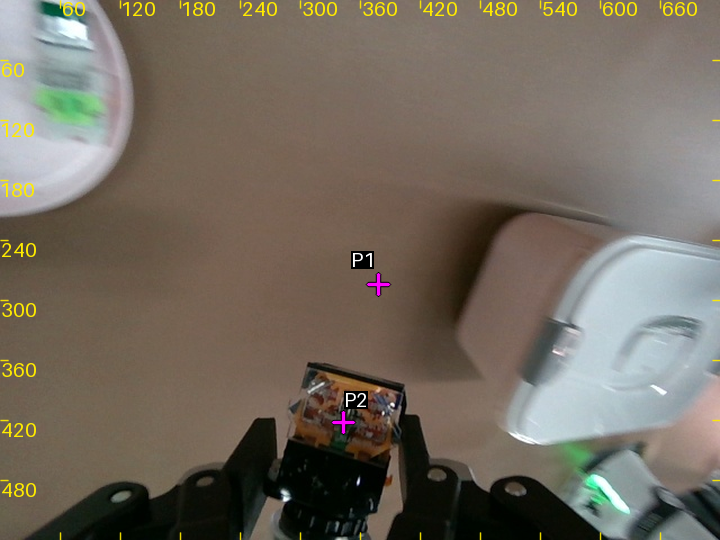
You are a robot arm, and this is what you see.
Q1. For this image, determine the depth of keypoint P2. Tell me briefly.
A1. 142mm, roughly.

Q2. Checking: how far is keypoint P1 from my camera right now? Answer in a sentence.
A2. The camera is 475mm from keypoint P1.

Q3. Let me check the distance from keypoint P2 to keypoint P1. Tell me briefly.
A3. Estimated: 336mm.

